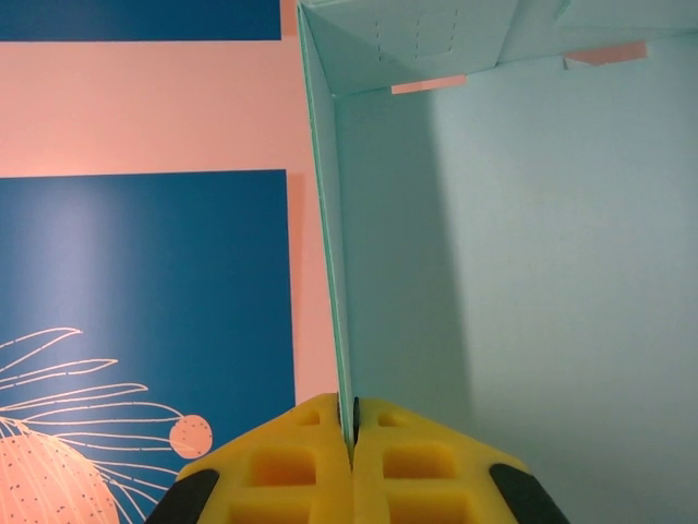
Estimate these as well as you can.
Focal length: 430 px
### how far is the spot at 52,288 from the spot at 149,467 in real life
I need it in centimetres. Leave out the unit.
17.3

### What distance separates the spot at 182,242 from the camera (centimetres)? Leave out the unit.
37.5

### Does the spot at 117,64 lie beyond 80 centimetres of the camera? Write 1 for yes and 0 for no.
0

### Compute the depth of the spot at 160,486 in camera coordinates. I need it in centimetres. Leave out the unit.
35.4

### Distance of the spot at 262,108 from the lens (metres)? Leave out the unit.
0.391

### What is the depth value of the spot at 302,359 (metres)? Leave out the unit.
0.371

